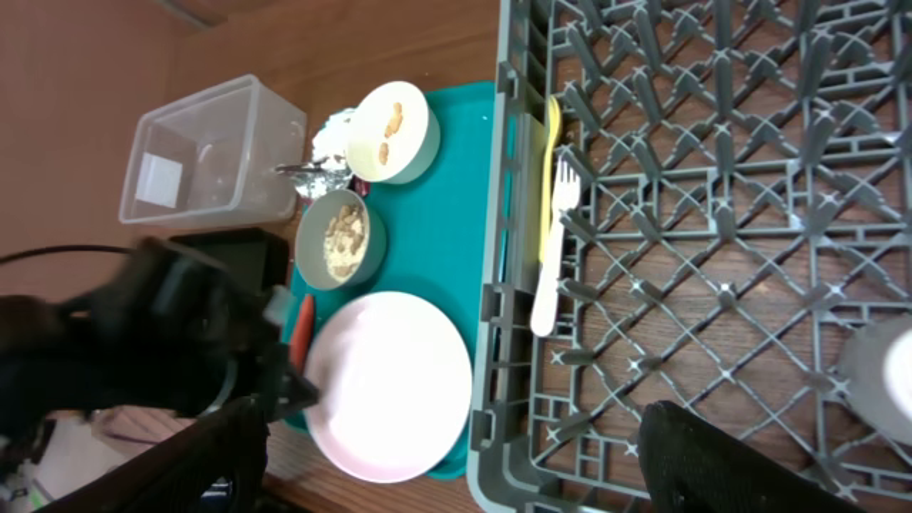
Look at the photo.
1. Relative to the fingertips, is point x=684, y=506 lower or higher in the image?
lower
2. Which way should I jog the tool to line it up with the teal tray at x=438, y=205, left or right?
left
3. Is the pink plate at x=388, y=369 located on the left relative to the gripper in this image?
yes
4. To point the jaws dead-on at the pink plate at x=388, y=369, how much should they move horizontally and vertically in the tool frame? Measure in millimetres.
71 millimetres left and 253 millimetres down
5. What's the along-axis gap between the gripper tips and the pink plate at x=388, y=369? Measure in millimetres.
about 335 millimetres
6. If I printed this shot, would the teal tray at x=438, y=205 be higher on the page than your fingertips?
yes
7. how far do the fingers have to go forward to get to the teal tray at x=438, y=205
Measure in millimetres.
about 424 millimetres
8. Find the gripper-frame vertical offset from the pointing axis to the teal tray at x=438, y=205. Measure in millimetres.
95 millimetres down
